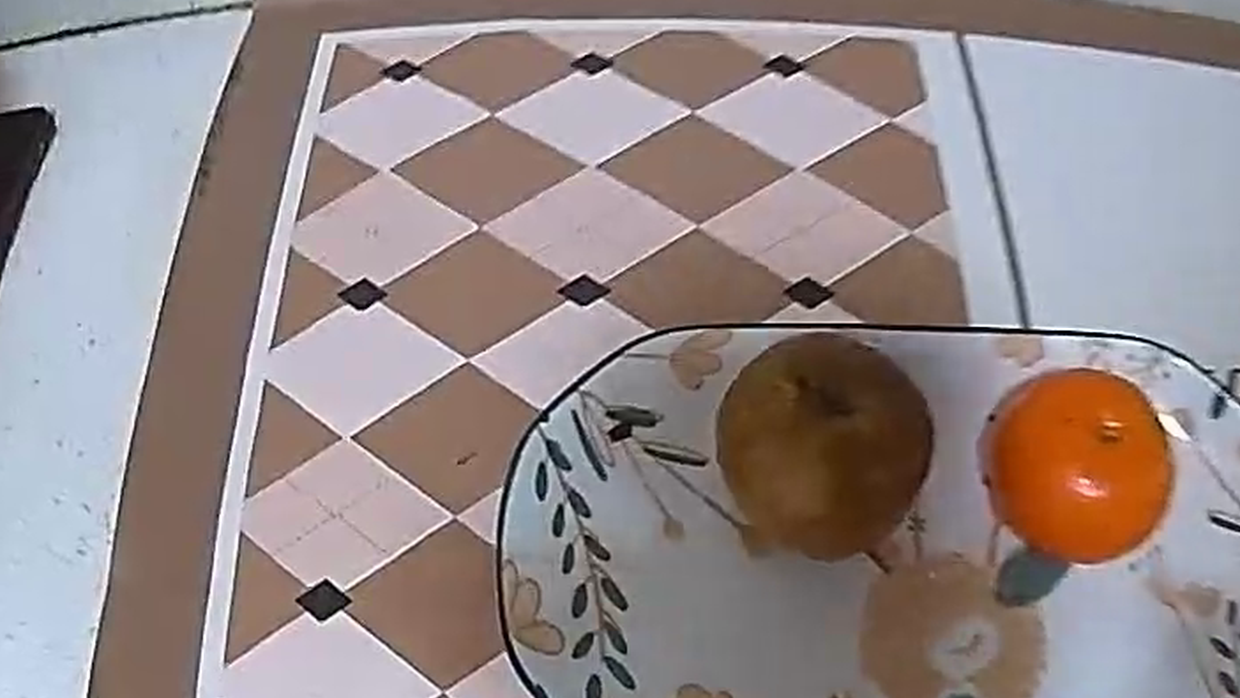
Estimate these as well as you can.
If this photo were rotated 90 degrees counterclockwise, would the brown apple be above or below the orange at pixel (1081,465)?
below

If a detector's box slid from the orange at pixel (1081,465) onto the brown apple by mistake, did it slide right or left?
left

